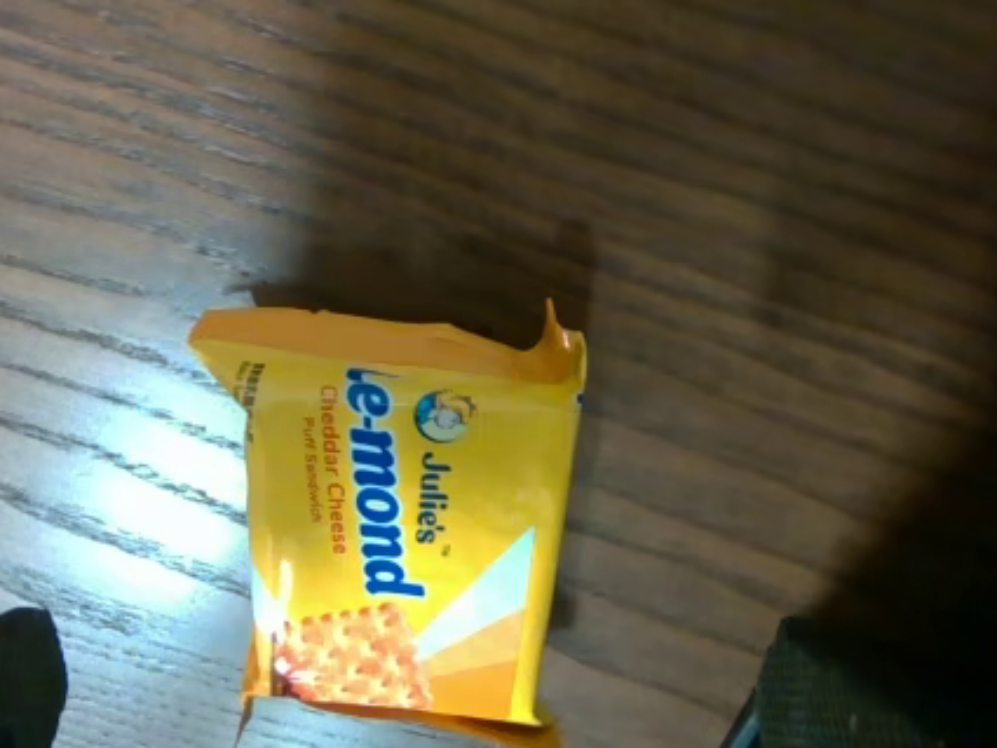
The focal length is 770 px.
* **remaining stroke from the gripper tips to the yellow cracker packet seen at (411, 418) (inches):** 1.0
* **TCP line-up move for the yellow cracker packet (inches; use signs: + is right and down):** 0.1, -0.8
